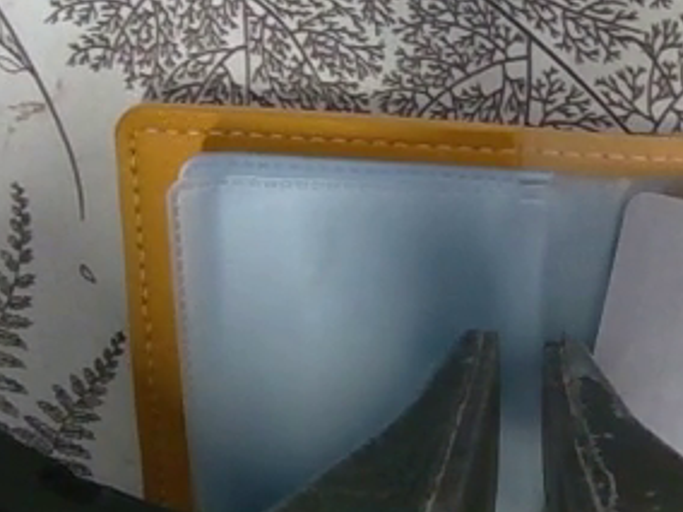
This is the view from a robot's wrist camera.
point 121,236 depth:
171 mm
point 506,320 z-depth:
156 mm
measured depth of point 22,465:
159 mm
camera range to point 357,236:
157 mm
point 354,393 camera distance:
167 mm
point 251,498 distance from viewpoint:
178 mm
